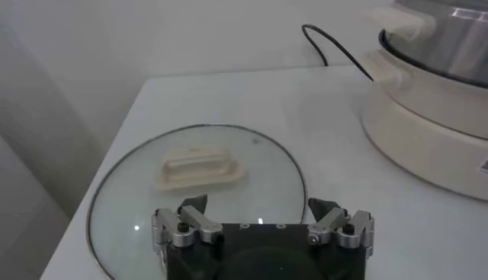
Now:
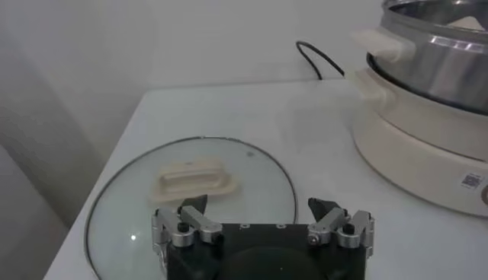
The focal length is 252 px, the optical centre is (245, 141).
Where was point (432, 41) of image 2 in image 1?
[454, 14]
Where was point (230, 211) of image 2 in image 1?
[237, 200]
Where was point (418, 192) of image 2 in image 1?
[433, 178]
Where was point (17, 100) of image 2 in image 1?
[14, 89]
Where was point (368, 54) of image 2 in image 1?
[382, 33]
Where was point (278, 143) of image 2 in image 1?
[284, 130]
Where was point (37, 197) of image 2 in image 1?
[38, 188]
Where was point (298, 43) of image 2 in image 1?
[304, 26]
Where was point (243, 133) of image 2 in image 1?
[248, 120]
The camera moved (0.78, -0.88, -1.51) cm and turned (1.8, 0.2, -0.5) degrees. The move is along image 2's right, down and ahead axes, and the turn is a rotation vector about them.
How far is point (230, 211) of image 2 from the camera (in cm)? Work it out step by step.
Same point in image 1: (237, 200)
Lens distortion: small
With the camera's turn undone = (237, 200) rotated by (-1.8, -0.2, 0.5) degrees = (235, 208)
Shift in x = 235 - 230 = 5 px, too small to triangulate
Estimated depth ≈ 34.0 cm
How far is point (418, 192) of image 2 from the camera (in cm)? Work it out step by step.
Same point in image 1: (433, 178)
Lens distortion: small
With the camera's turn undone = (433, 178) rotated by (-1.8, -0.2, 0.5) degrees = (432, 188)
Shift in x = 432 - 418 = 14 px
Pixels from centre = 432 - 245 = 187 px
Depth = (focal length × move right - pixels from centre × move ahead) / shift = (252 × 0.78 - 187 × (-1.51)) / 14 = (196.56 - (-282.37)) / 14 = 478.93 / 14 = 34.2 cm
